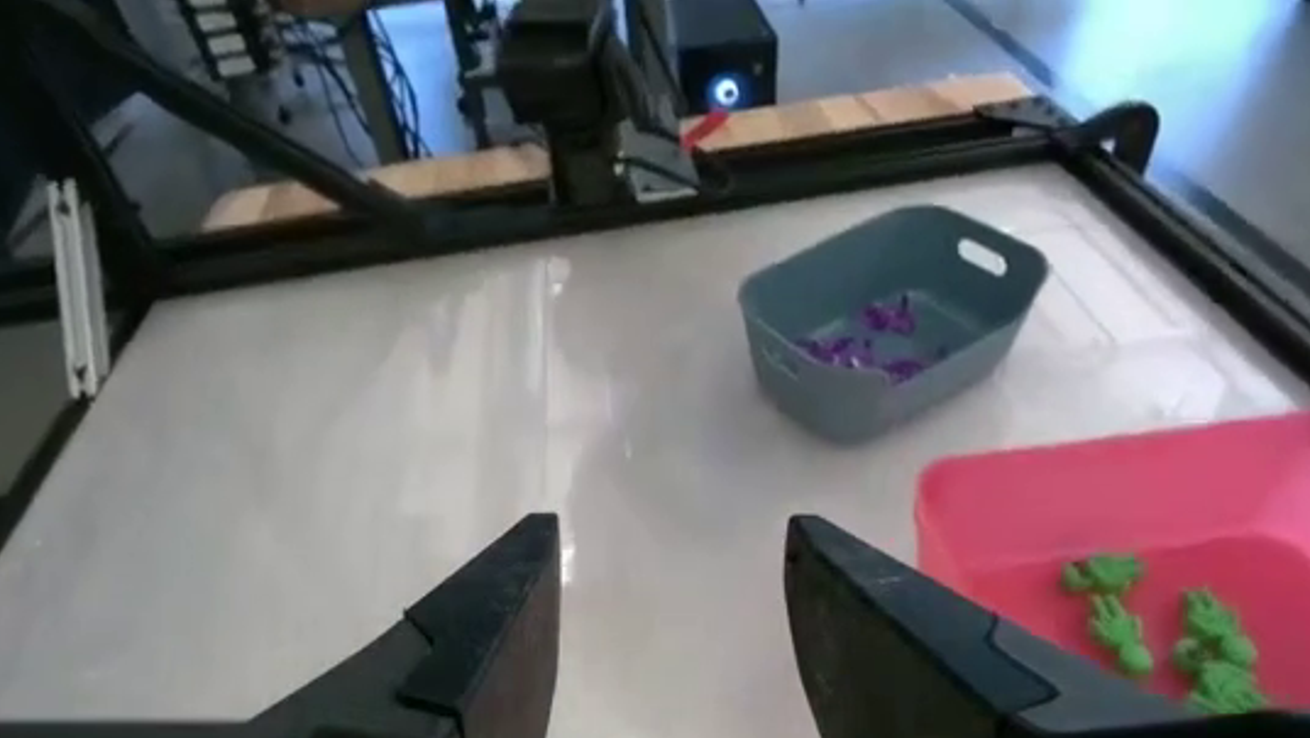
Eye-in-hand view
Is the green trinkets near (1123, 636)'s center x pixel coordinate less than the purple trinkets near (890, 318)'s? Answer: No
If the camera focused exactly on the green trinkets near (1123, 636), would the purple trinkets near (890, 318) be blurred because it lies in front of the focus or behind the focus? Answer: Behind the focus
If they were matching objects, which would take up more pixels in this wrist-camera shot, the green trinkets near (1123, 636) or the purple trinkets near (890, 318)? Answer: The green trinkets
Tap the purple trinkets near (890, 318) on its left side, camera view. Does the purple trinkets near (890, 318) end up closer or farther, relative to the green trinkets near (1123, 636)? Answer: Closer
